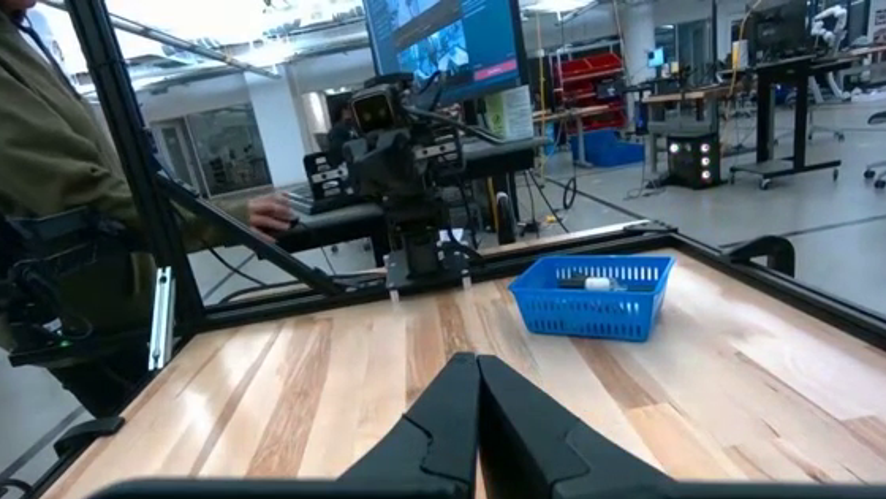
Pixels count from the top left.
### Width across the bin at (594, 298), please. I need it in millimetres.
143 millimetres

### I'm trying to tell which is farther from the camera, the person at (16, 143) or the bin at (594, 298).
The person is farther.

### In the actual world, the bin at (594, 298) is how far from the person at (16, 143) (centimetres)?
approx 77.9 centimetres

